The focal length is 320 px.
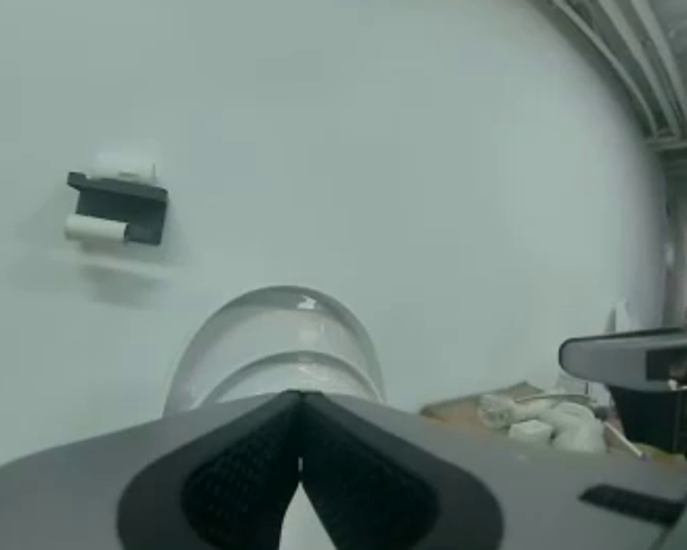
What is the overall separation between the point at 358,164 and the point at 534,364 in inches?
41.65

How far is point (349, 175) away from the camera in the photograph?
0.721 m

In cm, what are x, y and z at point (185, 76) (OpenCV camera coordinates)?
(-31.3, -40.4, 52.1)

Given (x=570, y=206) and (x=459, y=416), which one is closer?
(x=459, y=416)

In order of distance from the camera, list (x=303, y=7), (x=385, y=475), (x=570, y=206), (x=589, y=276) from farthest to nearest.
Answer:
(x=589, y=276) > (x=570, y=206) > (x=303, y=7) > (x=385, y=475)

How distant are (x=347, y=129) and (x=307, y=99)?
0.118 meters

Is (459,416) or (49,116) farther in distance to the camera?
(459,416)

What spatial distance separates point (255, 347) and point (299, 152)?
0.432 meters

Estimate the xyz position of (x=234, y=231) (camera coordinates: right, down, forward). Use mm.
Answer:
(-217, -85, 602)

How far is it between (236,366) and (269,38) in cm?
69.5

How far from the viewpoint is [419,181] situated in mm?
825

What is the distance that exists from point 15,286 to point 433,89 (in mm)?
1134

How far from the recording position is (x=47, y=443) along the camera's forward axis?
436 millimetres

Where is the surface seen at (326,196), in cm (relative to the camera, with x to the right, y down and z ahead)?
(-3.5, -17.6, 69.5)

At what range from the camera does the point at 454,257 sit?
2.965 feet

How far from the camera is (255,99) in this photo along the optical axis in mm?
598

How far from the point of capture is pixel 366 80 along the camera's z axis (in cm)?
73.0

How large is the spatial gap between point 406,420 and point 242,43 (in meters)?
0.768

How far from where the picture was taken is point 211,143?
0.563 metres

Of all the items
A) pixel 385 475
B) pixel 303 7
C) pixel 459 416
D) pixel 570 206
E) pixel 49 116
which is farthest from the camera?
pixel 570 206

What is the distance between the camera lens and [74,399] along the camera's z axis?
1.533ft

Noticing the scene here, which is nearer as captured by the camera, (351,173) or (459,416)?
(351,173)

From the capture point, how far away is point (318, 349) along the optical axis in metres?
0.501
